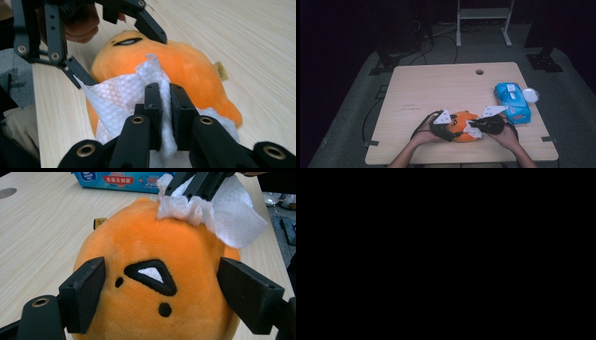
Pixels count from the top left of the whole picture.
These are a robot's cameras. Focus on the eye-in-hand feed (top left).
[INFO] the spot at (38, 35) depth: 12.2 cm
[INFO] lens-to-wipe at (119, 95) distance: 10.5 cm
[INFO] depth of the spot at (168, 156): 7.5 cm
